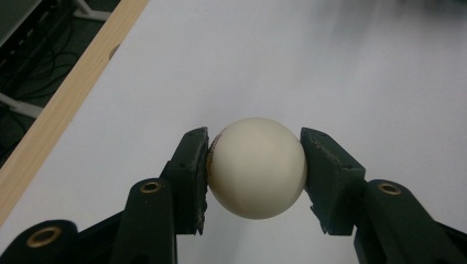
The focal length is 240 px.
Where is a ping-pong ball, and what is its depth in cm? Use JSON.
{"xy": [257, 162], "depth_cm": 8.3}
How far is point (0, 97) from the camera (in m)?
1.317
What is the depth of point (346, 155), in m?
0.078
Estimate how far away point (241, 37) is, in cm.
36.8
